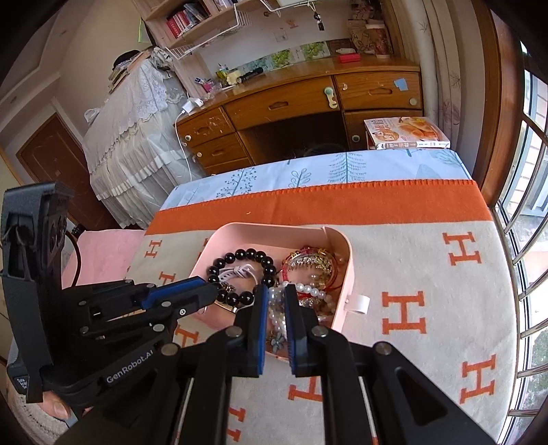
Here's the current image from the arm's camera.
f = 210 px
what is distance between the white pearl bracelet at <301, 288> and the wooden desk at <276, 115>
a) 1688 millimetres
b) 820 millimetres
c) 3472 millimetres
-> b)
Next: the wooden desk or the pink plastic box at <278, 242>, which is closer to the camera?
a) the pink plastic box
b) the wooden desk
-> a)
